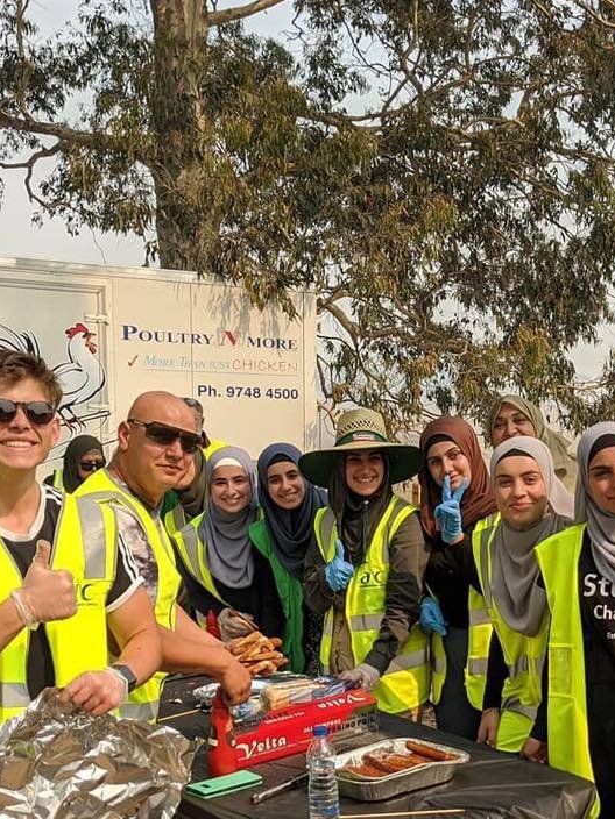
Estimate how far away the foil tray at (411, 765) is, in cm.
244.7
